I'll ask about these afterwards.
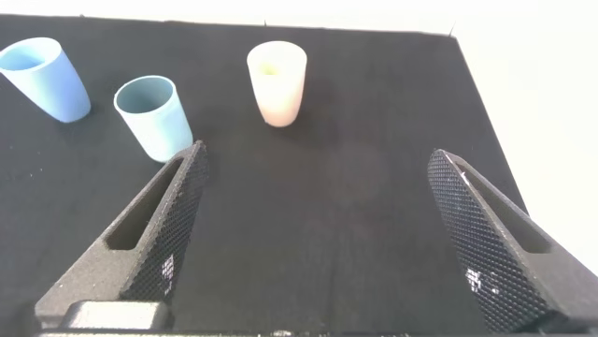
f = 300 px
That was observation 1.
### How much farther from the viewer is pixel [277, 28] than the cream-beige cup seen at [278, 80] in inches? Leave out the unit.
10.2

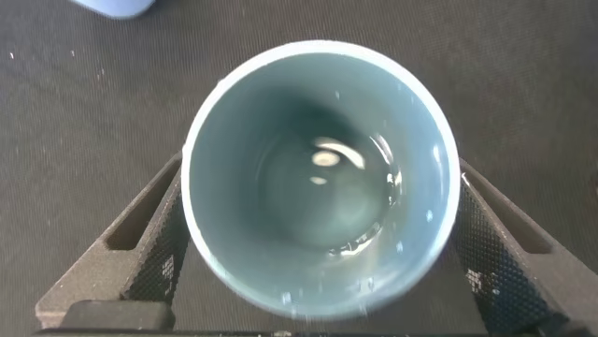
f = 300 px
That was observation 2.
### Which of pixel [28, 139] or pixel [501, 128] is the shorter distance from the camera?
pixel [501, 128]

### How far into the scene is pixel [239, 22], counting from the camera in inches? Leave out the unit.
7.6

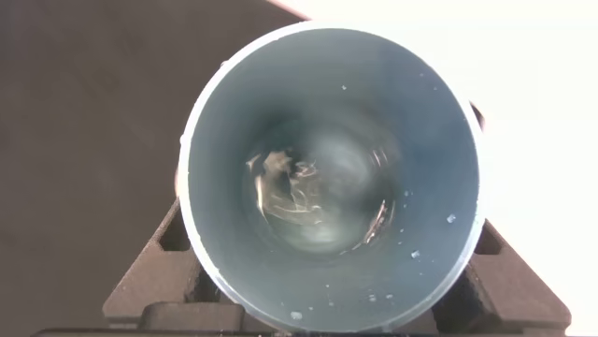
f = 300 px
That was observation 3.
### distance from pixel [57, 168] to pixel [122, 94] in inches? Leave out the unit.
3.9

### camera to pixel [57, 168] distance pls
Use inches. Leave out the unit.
11.9

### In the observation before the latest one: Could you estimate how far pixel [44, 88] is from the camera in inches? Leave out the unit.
8.0

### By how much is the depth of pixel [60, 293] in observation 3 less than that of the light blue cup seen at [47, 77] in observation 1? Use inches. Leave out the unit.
4.8

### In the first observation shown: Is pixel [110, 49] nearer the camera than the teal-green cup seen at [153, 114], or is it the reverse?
teal-green cup seen at [153, 114]

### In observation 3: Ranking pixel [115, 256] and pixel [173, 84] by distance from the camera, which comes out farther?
pixel [173, 84]

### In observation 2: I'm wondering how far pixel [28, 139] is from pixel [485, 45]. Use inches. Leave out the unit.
11.7

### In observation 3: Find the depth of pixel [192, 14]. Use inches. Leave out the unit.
14.7

